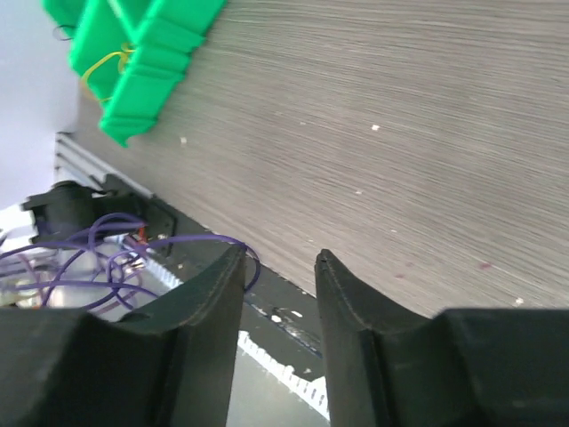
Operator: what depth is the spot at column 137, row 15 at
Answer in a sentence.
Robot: I'd say 15.4 inches.
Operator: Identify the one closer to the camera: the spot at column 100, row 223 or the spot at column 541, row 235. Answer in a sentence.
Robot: I'd say the spot at column 541, row 235.
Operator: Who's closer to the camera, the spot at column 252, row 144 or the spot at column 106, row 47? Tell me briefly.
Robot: Going with the spot at column 252, row 144.
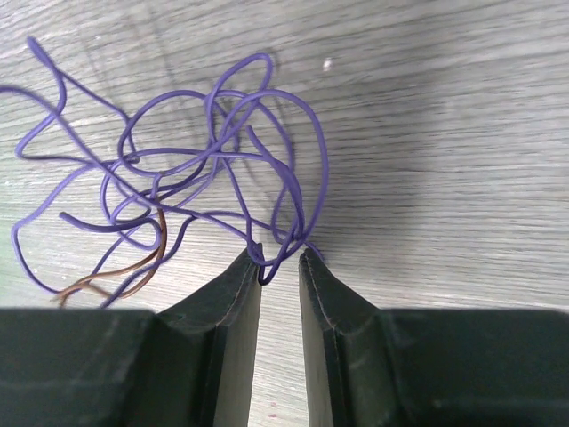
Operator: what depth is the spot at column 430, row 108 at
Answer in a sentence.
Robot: I'd say 4.0 inches.
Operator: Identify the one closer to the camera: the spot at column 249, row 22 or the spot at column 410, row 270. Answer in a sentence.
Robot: I'd say the spot at column 249, row 22.
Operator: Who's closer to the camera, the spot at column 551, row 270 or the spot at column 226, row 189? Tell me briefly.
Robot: Going with the spot at column 551, row 270.
